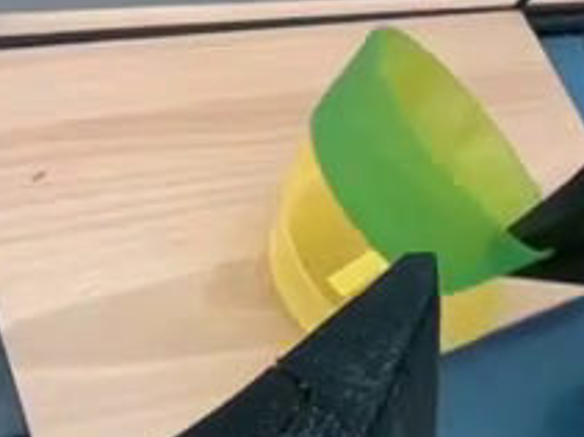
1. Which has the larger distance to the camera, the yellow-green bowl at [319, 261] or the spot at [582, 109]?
The spot at [582, 109] is deeper.
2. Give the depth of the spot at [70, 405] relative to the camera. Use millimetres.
Around 363 mm.
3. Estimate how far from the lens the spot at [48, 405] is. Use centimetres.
Close to 36.0 cm.
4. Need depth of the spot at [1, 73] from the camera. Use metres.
The spot at [1, 73] sits about 0.409 m away.
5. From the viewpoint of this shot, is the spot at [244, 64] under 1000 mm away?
Yes
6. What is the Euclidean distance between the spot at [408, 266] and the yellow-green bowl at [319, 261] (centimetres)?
Best guess: 30.3 cm.
